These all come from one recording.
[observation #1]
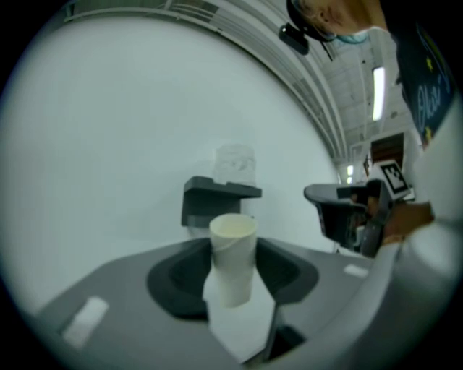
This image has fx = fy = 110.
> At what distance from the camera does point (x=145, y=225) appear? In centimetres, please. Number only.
18.1
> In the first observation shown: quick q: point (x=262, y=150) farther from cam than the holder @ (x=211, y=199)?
Yes.
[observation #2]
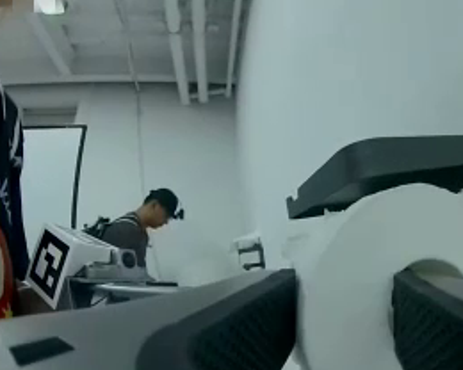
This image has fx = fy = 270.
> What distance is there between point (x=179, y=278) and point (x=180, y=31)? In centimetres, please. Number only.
172.6
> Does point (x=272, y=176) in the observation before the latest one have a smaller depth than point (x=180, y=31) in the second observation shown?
Yes.
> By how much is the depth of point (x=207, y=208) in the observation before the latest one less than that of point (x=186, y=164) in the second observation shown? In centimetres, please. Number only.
212.9
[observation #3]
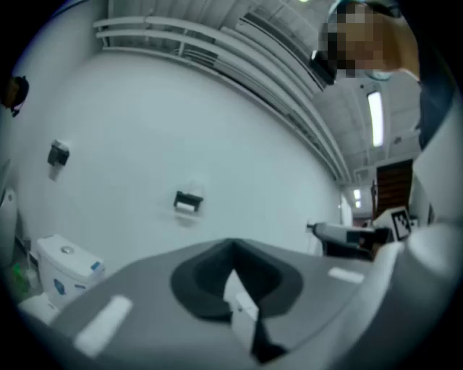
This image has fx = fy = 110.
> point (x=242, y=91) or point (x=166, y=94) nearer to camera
point (x=166, y=94)
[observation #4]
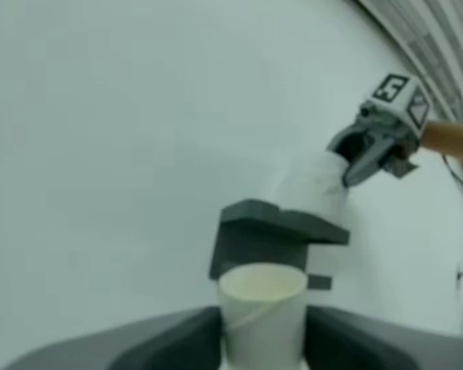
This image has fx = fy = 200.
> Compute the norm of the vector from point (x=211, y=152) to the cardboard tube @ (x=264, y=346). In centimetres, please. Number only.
25.7
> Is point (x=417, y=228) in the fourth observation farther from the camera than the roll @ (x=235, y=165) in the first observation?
Yes.
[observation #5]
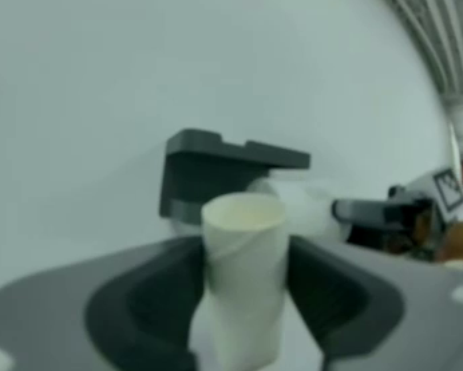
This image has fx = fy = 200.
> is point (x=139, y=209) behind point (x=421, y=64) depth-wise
No.
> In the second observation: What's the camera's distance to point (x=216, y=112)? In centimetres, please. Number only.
254.4
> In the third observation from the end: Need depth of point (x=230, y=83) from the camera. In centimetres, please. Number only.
103.4
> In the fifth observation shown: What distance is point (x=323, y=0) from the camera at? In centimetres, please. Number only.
42.6
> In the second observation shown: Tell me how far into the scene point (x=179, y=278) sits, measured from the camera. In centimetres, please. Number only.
210.3
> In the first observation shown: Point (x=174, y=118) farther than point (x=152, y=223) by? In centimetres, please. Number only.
6.3
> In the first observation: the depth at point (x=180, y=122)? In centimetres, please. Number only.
26.1
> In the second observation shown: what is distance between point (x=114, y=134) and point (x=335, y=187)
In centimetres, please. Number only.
262.3
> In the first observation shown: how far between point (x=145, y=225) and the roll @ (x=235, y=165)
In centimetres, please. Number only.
22.7
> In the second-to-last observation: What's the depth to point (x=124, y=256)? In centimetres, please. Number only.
21.7
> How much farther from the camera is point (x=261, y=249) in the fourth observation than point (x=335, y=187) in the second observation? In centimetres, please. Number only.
12.7
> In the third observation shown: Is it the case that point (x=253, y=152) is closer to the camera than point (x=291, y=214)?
Yes.
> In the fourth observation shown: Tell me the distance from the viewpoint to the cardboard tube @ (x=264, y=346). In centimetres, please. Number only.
7.0
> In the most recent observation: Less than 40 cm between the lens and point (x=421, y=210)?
Yes.
